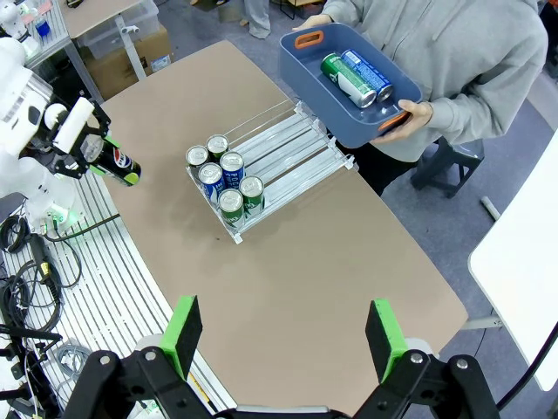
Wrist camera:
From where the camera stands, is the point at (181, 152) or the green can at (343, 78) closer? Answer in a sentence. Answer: Measured from the camera, the closer of the point at (181, 152) and the green can at (343, 78) is the green can at (343, 78).
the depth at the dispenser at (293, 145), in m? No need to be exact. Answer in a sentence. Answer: Seen from the camera, the dispenser at (293, 145) lies at a depth of 0.85 m.
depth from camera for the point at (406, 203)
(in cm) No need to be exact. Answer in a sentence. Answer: Along the camera's viewing axis, the point at (406, 203) is 181 cm out.
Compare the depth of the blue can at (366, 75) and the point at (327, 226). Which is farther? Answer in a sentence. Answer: Measured from the camera, the farther of the blue can at (366, 75) and the point at (327, 226) is the point at (327, 226).
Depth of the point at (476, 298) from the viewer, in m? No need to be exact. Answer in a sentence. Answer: The estimated depth of the point at (476, 298) from the camera is 1.62 m.
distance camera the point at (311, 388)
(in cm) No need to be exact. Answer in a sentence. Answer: In camera coordinates, the point at (311, 388) has a depth of 65 cm.
